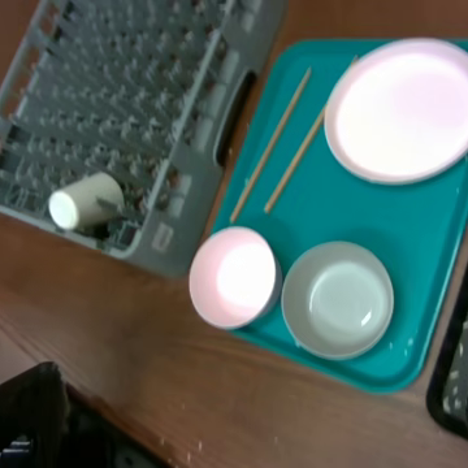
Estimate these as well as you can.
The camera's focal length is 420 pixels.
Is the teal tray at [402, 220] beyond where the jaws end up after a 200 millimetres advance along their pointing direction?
yes

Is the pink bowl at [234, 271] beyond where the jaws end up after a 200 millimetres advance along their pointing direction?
yes

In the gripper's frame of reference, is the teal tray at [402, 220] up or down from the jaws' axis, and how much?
5 inches down

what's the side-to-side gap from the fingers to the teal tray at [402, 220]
6 inches right

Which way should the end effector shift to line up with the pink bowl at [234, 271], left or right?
left

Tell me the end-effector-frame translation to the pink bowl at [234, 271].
2 inches left / 8 inches down / 15 inches forward

